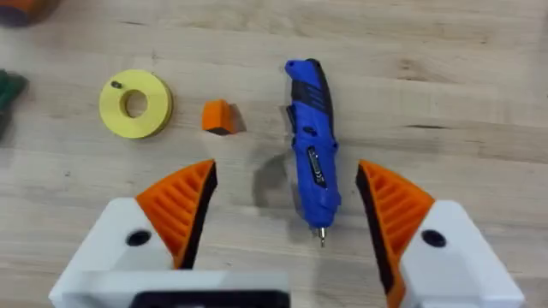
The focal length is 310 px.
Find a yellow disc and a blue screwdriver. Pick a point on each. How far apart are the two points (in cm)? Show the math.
Yellow disc: at (132, 80), depth: about 40.4 cm
Blue screwdriver: at (314, 145), depth: about 37.0 cm
Offset in the image plane: about 24.6 cm
Depth offset = 40.4 - 37.0 = 3.4 cm
Straight-line distance = sqrt(offset in the image plane^2 + depth offset^2) = sqrt(24.6^2 + 3.4^2) = 24.8 cm
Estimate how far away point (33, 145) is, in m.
0.42
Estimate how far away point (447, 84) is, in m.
0.41
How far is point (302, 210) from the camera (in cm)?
40.8
